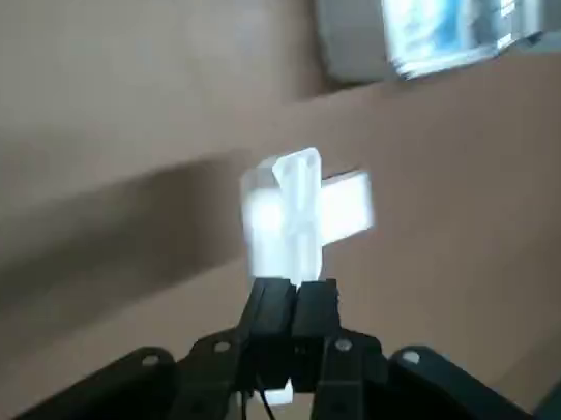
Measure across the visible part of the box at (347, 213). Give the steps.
Actual size ≈ 7.5 cm
Endpoints: (347, 173), (347, 237)
Size in pixels = 237 − 173 = 64 px
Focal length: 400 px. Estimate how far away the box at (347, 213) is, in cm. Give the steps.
Depth = focal length × actual size / size in pixels = 400 × 7.5 / 64 = 46.9 cm
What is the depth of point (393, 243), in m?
0.55
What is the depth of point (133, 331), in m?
0.38
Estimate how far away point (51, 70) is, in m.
0.31
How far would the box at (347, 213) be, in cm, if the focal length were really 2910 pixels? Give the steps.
Depth = focal length × actual size / size in pixels = 2910 × 7.5 / 64 = 341.0 cm
